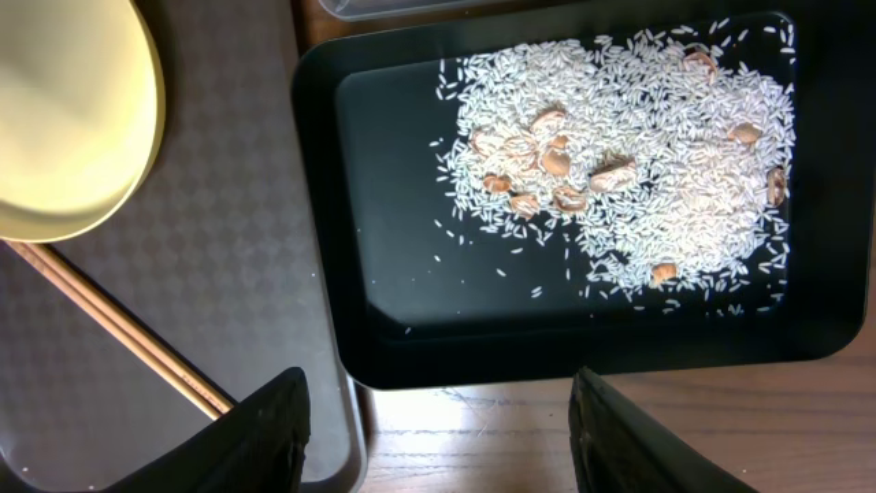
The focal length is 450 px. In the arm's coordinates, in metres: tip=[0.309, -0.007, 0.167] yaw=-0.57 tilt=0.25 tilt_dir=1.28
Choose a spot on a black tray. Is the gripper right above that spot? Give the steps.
Black tray: at (485, 336)
Where the gripper would land: (455, 248)
Error right in the image ~ 0.019 m
Error up in the image ~ -0.056 m
Image right, in the arm's axes = (cos(yaw), sin(yaw)) = (cos(-0.57), sin(-0.57)) = (0.842, -0.540)
Image up, in the arm's axes = (-sin(yaw), cos(yaw)) = (0.540, 0.842)
Move = error right * image right + error up * image up = 0.019 * (0.842, -0.540) + (-0.056) * (0.540, 0.842) = (-0.014, -0.057) m
Target = tip + move = (0.309, -0.007) + (-0.014, -0.057) = (0.295, -0.064) m
Distance to move = sqrt((-0.014)**2 + (-0.057)**2) = 0.059 m
Lined up (within 0.02 m)? 0.059 >= 0.02, so no
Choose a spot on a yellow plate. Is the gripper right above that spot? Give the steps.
Yellow plate: at (80, 67)
Where the gripper would land: (455, 248)
Error right in the image ~ -0.227 m
Error up in the image ~ 0.105 m
Image right, in the arm's axes = (cos(yaw), sin(yaw)) = (cos(-0.57), sin(-0.57)) = (0.842, -0.540)
Image up, in the arm's axes = (-sin(yaw), cos(yaw)) = (0.540, 0.842)
Move = error right * image right + error up * image up = -0.227 * (0.842, -0.540) + 0.105 * (0.540, 0.842) = (-0.134, 0.211) m
Target = tip + move = (0.309, -0.007) + (-0.134, 0.211) = (0.175, 0.204) m
Distance to move = sqrt((-0.134)**2 + 0.211**2) = 0.250 m
Lined up (within 0.02 m)? 0.250 >= 0.02, so no
